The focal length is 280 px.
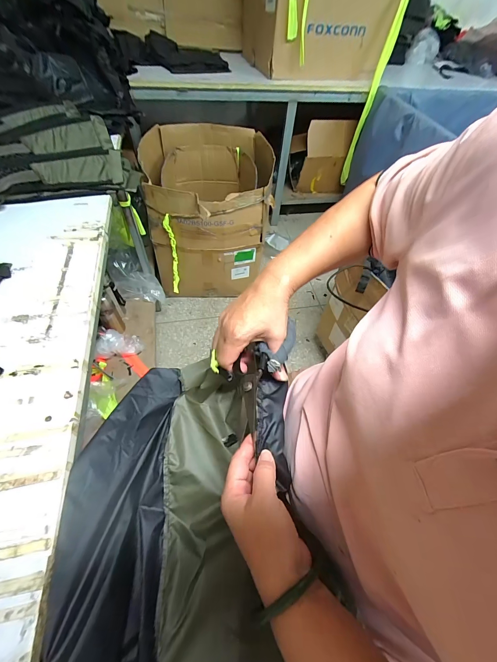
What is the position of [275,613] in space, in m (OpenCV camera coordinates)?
(0.020, 0.213, 0.209)

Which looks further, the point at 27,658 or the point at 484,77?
the point at 484,77

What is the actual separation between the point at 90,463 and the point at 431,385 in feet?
1.229

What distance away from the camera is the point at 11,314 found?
42.9 centimetres

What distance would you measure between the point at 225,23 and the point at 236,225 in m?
1.148

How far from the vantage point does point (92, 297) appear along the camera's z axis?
0.465m

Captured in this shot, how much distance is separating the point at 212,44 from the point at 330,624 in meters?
2.200

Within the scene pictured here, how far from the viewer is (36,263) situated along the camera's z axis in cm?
49.8

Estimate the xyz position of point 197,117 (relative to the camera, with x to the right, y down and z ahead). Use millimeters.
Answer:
(-263, -1103, 1433)

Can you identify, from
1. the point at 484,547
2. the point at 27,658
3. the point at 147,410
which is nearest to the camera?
the point at 484,547

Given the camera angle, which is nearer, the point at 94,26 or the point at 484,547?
the point at 484,547

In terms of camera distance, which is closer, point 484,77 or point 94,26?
point 94,26

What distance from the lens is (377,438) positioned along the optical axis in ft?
0.690

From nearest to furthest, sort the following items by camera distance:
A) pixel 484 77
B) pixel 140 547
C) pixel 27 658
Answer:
pixel 27 658 → pixel 140 547 → pixel 484 77

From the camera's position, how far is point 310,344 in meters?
1.316

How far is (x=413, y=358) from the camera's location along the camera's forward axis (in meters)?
0.201

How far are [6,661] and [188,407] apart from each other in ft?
0.856

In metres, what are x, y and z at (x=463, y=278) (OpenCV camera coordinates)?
(0.141, -0.035, 0.183)

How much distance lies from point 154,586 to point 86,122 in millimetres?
853

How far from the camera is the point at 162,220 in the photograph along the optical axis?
3.487ft

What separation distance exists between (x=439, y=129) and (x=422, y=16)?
1.286 metres

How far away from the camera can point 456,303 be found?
0.186 meters

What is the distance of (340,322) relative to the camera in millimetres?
1001
